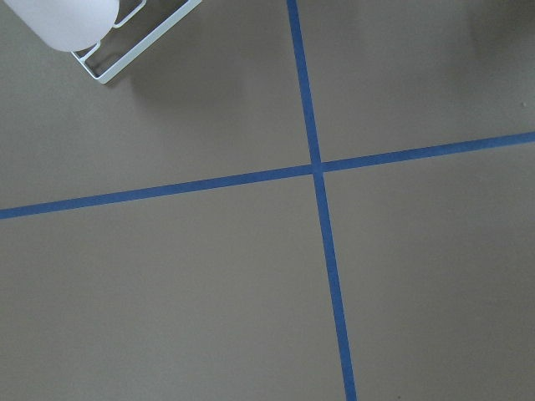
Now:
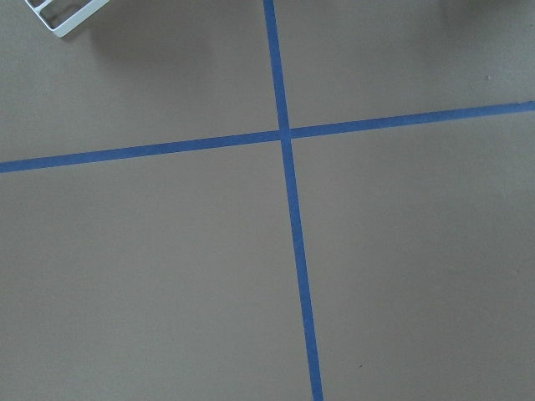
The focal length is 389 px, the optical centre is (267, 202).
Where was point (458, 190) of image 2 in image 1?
[495, 220]
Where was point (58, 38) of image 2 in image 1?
[101, 85]
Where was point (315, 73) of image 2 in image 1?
[345, 108]
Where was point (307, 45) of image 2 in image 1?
[336, 80]
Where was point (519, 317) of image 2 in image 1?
out of view
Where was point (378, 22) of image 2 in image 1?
[407, 53]
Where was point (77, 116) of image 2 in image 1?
[120, 157]
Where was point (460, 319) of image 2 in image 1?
[500, 351]
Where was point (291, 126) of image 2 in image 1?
[323, 160]
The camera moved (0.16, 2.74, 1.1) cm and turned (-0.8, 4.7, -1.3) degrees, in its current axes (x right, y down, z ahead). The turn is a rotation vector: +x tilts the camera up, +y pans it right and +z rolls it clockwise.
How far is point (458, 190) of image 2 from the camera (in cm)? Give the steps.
Match in image 1: (495, 220)
Lens distortion: small
Without the rotation = (495, 220) rotated by (0.8, -4.7, 1.3) degrees = (454, 218)
Shift in y = 218 − 190 = 28 px
Pixels from centre = 218 − 202 = 16 px
Depth = (focal length × move down − pixels from centre × move ahead) / shift = (389 × 2.74 − 16 × 1.1) / 28 = (1065.86 − 17.6) / 28 = 1048.26 / 28 = 37.4 cm
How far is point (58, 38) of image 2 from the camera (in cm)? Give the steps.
Match in image 1: (101, 85)
Lens distortion: small
Without the rotation = (101, 85) rotated by (0.8, -4.7, 1.3) degrees = (64, 70)
Shift in y = 70 − 38 = 32 px
Pixels from centre = 70 − 202 = -132 px
Depth = (focal length × move down − pixels from centre × move ahead) / shift = (389 × 2.74 − (-132) × 1.1) / 32 = (1065.86 − (-145.2)) / 32 = 1211.06 / 32 = 37.8 cm
